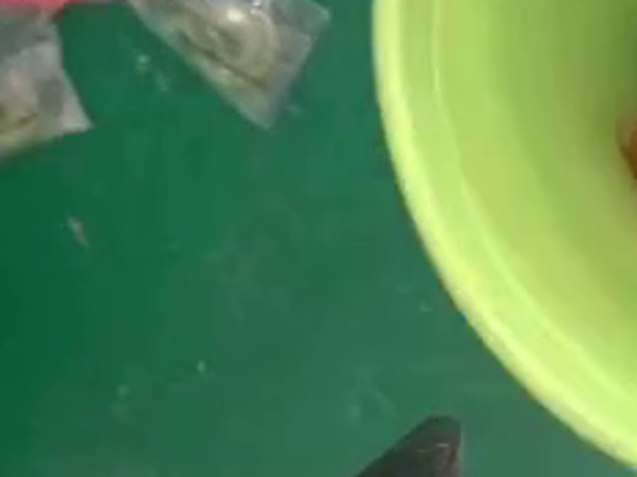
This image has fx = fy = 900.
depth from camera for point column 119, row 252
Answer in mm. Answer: Estimated at 320 mm.
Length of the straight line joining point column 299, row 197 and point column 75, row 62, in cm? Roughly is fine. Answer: I get 9 cm.
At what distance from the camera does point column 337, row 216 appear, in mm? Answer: Roughly 278 mm from the viewpoint.
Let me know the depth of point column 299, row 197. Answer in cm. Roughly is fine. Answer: That's 28 cm.
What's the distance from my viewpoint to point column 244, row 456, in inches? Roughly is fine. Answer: 12 in, roughly.
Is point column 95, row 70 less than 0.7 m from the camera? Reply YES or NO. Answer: YES.
